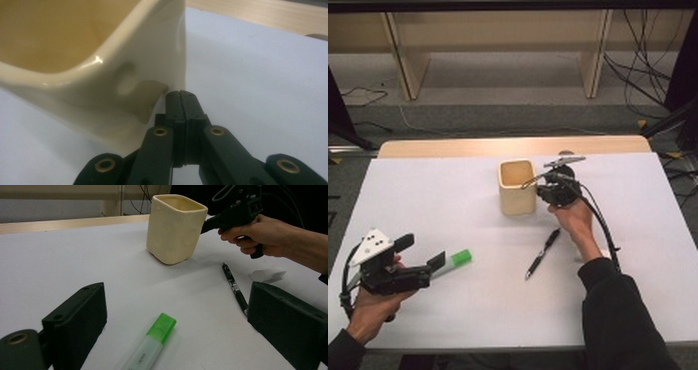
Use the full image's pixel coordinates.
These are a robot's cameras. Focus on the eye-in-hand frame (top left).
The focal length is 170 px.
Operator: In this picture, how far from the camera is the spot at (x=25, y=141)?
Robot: 0.157m
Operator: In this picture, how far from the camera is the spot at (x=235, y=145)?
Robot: 0.063m
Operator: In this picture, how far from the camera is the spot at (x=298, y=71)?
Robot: 0.166m
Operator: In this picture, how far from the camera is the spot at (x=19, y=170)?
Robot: 0.143m
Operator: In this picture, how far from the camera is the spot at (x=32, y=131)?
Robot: 0.161m
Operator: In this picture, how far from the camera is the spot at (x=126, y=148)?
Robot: 0.131m
